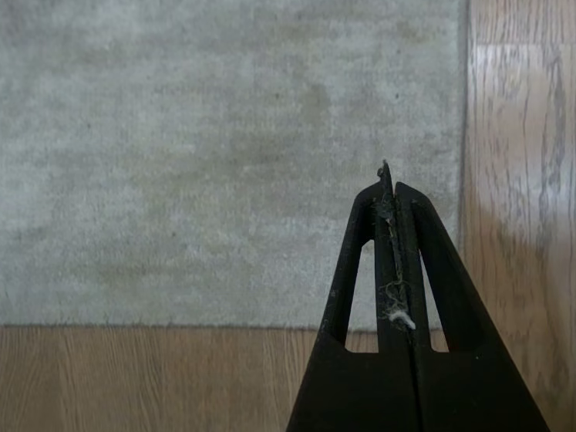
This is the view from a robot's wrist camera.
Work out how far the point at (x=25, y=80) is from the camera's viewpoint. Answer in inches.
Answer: 24.7 in
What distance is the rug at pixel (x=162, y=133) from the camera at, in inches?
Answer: 23.9 in
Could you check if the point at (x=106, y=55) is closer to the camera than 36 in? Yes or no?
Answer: yes
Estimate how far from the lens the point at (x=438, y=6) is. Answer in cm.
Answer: 55.4 cm
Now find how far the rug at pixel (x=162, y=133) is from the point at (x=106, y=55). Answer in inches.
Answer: 4.4 in
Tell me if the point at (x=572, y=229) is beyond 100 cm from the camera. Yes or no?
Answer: no
